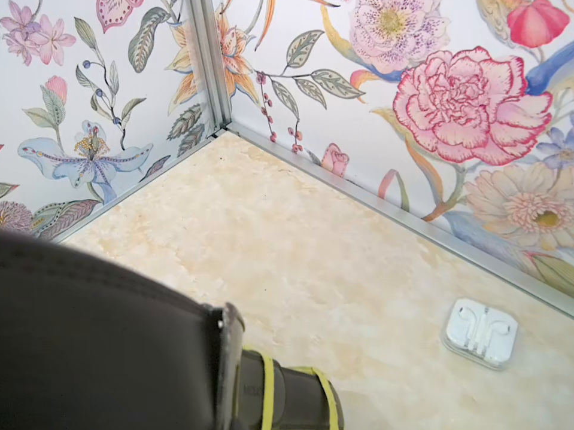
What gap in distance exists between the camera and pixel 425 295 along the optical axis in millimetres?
504

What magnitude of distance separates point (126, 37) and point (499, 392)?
2.160 feet

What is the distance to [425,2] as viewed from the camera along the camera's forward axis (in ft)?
1.467

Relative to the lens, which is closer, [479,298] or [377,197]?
[479,298]

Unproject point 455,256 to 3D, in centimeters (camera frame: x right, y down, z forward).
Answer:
(19.9, 4.8, 54.0)

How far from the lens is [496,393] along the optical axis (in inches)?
16.84

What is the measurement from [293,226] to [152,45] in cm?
38.0

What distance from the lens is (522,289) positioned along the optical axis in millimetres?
513

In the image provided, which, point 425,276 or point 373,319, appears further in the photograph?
point 425,276

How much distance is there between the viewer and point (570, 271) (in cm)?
50.2

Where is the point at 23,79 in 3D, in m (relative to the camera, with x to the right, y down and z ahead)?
(-0.387, -0.187, 0.530)

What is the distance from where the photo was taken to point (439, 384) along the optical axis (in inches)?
17.09

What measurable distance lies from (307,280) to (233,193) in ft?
0.652

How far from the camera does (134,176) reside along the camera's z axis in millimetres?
750

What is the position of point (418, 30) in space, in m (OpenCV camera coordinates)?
(0.135, -0.184, 0.468)

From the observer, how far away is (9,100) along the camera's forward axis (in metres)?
0.527

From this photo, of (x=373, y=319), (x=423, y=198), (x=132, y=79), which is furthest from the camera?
(x=132, y=79)

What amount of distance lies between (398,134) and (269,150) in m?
0.243

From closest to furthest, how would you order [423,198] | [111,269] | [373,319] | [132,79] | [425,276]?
[111,269]
[373,319]
[425,276]
[423,198]
[132,79]

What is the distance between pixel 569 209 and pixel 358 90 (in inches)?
10.19

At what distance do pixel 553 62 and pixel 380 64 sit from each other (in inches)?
6.79

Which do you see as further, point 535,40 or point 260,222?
point 260,222

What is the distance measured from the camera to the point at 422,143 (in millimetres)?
538
